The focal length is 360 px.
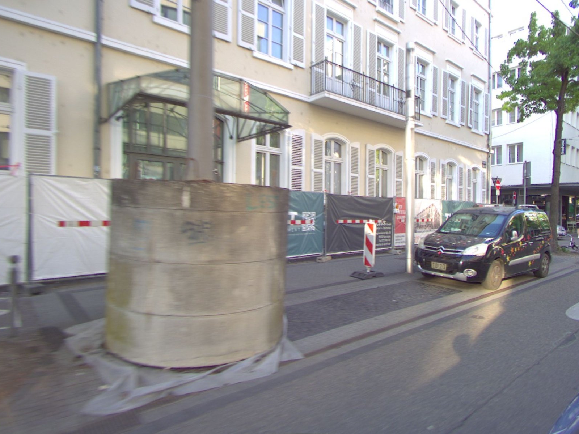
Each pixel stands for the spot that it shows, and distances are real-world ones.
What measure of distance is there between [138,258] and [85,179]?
4041mm

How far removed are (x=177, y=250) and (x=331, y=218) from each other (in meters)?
7.56

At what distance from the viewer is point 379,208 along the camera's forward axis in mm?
12235

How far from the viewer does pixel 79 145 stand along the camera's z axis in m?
7.48

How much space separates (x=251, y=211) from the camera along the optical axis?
382cm

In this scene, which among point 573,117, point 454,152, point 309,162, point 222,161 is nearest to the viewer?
point 222,161

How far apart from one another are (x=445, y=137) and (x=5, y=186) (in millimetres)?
16050

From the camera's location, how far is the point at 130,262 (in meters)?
3.74

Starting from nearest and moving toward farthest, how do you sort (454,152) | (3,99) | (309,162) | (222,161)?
1. (3,99)
2. (222,161)
3. (309,162)
4. (454,152)

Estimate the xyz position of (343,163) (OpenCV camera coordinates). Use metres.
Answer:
(1.89, -1.81, 12.55)

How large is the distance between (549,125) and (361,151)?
2299 centimetres

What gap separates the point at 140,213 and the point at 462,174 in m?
17.7

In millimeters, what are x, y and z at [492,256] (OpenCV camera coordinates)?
(4203, 788, 7289)

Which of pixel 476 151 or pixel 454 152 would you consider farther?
pixel 476 151

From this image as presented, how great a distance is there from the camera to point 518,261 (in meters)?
7.87

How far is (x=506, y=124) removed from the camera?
1164 inches

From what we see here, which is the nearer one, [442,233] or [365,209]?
[442,233]

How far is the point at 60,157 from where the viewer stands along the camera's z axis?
729cm

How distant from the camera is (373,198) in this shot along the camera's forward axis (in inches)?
472

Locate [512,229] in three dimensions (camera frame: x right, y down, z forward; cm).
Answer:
(497, 26, 781)

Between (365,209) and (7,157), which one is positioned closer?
(7,157)

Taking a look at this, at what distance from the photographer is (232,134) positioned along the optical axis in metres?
9.52

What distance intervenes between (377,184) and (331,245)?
13.8 ft
